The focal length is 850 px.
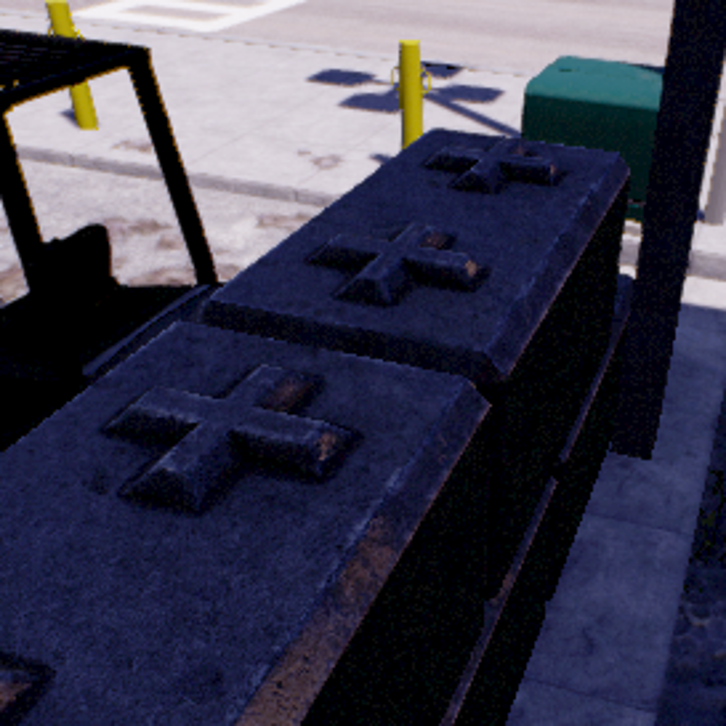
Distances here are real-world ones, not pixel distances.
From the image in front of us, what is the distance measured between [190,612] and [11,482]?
0.60 metres

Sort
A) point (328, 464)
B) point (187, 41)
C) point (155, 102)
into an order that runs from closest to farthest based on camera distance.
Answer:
point (328, 464)
point (155, 102)
point (187, 41)

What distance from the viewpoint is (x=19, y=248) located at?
3.55m

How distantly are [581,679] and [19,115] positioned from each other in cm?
940

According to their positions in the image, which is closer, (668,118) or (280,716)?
(280,716)

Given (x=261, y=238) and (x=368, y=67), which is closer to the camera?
(x=261, y=238)

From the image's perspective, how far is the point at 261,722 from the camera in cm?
138

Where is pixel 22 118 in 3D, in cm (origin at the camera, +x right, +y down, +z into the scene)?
(-358, -254, 1067)

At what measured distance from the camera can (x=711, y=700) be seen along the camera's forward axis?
4.07 metres

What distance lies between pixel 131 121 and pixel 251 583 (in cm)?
966

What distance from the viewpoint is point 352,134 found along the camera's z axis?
1003cm

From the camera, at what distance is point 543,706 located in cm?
354

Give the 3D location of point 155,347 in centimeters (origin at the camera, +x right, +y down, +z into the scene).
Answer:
(-53, -2, 244)

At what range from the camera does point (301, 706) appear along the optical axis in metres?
1.44

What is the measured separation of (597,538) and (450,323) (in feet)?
8.11

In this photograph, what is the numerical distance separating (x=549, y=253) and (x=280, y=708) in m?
1.90

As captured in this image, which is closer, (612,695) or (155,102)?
(612,695)

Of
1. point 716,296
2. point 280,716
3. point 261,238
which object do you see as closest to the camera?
point 280,716

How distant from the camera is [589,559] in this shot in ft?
14.2

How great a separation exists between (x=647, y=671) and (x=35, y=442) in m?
2.86

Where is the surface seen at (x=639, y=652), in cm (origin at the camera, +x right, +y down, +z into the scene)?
(132, 138, 375)

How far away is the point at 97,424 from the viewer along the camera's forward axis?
7.00 feet

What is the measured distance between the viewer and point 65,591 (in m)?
1.65
